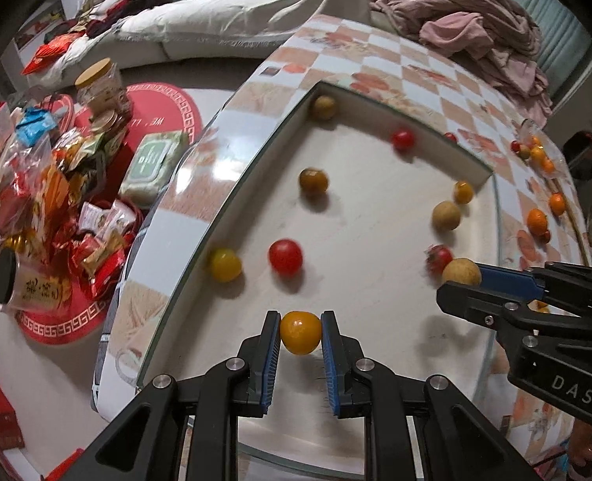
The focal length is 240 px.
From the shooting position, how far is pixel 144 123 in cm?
46.4

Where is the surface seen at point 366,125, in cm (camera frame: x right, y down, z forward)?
(7.2, -12.0, 22.5)

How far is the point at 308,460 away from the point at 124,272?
189mm

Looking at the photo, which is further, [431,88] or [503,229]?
[431,88]

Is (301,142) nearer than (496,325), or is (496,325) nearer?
(496,325)

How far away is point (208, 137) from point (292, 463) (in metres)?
0.262

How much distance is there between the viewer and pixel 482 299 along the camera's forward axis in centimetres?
9.0

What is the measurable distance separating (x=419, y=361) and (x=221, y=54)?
1359 millimetres

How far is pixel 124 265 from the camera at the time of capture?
0.163 m

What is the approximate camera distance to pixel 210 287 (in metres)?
0.152

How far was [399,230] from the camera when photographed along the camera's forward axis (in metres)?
0.180

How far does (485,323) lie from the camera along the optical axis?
0.279 feet

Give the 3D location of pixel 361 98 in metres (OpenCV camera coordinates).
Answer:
(0.063, -0.140, 0.201)

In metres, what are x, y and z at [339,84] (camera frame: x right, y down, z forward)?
(0.053, -0.198, 0.256)

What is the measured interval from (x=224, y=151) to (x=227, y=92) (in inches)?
42.27

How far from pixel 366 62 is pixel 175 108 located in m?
0.452

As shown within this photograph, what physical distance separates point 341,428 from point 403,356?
0.219 feet

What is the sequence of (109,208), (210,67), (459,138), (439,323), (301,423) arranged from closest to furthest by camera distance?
(301,423), (439,323), (459,138), (109,208), (210,67)

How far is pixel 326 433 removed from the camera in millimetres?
120

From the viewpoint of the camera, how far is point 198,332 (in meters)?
0.141

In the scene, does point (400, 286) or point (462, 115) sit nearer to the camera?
point (400, 286)

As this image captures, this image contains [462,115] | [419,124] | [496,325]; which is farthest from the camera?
[462,115]

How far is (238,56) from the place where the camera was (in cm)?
91.4
